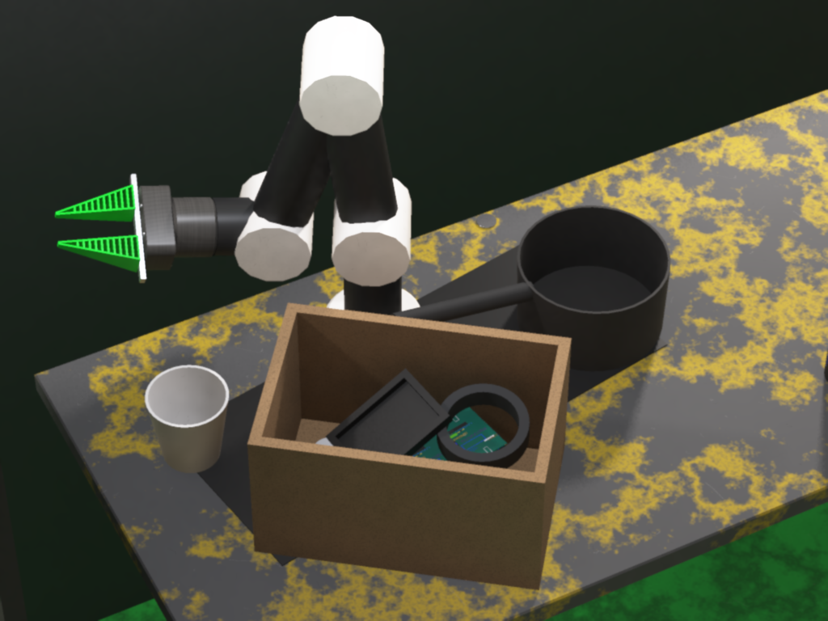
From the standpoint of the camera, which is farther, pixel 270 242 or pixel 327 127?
pixel 270 242

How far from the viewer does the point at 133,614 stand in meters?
3.815

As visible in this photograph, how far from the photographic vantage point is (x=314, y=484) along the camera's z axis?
8.954 ft

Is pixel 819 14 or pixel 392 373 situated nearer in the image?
pixel 392 373

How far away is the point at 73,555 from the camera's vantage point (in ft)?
12.095

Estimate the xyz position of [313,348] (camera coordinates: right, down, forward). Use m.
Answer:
(-0.107, 0.040, 2.865)

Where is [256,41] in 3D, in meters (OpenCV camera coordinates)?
(-0.187, -0.320, 3.215)

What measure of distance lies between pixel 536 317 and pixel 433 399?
229mm

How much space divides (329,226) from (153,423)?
27.37 inches

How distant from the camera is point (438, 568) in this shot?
279.1 cm

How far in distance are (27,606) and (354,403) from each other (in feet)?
3.187

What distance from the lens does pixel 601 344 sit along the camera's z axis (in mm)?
2970

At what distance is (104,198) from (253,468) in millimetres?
394

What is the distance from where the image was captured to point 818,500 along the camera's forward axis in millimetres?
2898

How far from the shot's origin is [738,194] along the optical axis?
10.508 feet

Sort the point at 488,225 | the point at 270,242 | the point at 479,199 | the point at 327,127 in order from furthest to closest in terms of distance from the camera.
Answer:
the point at 479,199 → the point at 488,225 → the point at 270,242 → the point at 327,127

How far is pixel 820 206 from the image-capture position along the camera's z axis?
3.189 m
